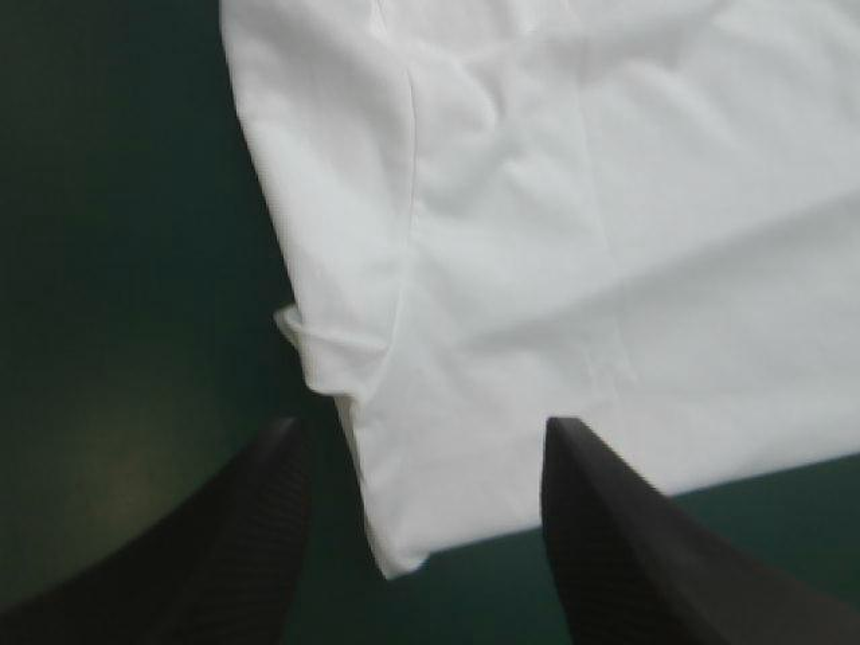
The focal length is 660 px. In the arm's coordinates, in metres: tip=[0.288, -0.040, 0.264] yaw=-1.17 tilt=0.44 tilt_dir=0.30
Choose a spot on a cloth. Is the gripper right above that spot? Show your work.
Cloth: pixel (547, 207)
Where the gripper would land: (411, 393)
Error right in the picture: about 0.062 m
Error up in the picture: about 0.078 m
Picture right, in the arm's axes = (cos(yaw), sin(yaw)) = (cos(-1.17), sin(-1.17)) = (0.390, -0.921)
Picture up, in the arm's axes = (-sin(yaw), cos(yaw)) = (0.921, 0.390)
Move = error right * picture right + error up * picture up = 0.062 * (0.390, -0.921) + 0.078 * (0.921, 0.390) = (0.096, -0.027) m
New position = tip + move = (0.288, -0.040) + (0.096, -0.027) = (0.384, -0.067) m
Length of the move = sqrt(0.096^2 + (-0.027)^2) = 0.100 m
Lined up (within 0.02 m)? 0.100 >= 0.02, so no
